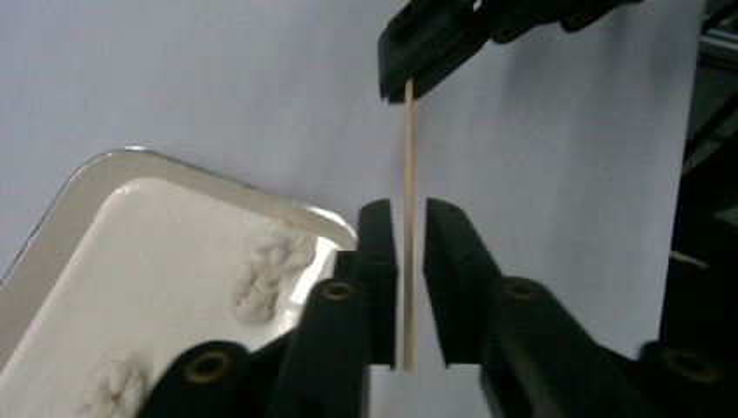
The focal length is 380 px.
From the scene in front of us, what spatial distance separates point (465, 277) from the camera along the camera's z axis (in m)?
0.07

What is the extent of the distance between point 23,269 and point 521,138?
0.24 meters

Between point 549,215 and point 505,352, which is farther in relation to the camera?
point 549,215

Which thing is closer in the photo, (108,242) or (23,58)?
(108,242)

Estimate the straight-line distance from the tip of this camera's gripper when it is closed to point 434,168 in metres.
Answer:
0.08

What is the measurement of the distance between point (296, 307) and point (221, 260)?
42 mm

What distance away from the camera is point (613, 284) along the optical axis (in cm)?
17.0

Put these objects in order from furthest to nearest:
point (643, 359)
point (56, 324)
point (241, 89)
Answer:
point (241, 89) → point (56, 324) → point (643, 359)

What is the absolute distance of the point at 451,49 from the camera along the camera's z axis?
0.428 ft

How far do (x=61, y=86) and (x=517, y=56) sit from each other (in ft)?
0.84

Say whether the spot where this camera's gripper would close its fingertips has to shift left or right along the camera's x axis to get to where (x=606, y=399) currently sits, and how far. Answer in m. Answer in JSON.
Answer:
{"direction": "right", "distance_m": 0.020}

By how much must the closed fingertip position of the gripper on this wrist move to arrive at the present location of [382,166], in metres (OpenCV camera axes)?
(-0.003, -0.029, 0.078)

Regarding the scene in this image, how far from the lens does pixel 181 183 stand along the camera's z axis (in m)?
0.19

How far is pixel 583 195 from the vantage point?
182 mm

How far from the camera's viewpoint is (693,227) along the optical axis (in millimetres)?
343

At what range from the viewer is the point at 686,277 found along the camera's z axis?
0.985 ft

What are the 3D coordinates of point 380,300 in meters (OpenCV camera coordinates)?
(0.002, 0.018, 0.076)

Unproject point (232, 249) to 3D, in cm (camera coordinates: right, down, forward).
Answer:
(-6.5, 1.9, 17.8)

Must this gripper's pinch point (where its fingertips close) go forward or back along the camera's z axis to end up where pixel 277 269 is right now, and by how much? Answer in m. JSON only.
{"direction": "forward", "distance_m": 0.053}

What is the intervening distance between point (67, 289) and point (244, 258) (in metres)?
0.08

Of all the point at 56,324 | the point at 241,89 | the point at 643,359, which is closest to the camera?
the point at 643,359

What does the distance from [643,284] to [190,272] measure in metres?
0.21

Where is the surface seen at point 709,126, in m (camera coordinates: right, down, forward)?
(0.650, -0.159, 0.717)

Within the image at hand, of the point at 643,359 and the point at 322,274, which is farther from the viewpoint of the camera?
the point at 322,274

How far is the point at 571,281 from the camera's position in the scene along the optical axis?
0.17 meters

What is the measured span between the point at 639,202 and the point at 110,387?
0.807 ft

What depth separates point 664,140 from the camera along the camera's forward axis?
18.9 cm
